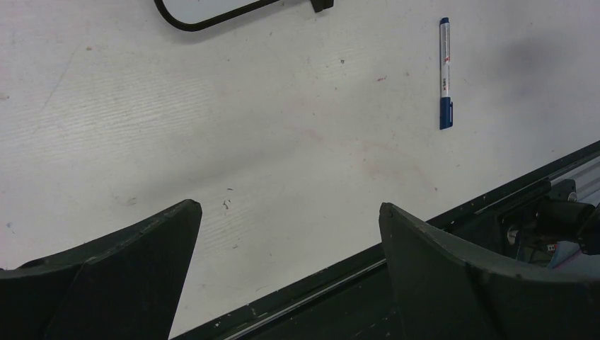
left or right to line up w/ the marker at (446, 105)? It's right for the marker at (446, 105).
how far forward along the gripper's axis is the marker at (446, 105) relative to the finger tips 9.5 inches from the fingertips.
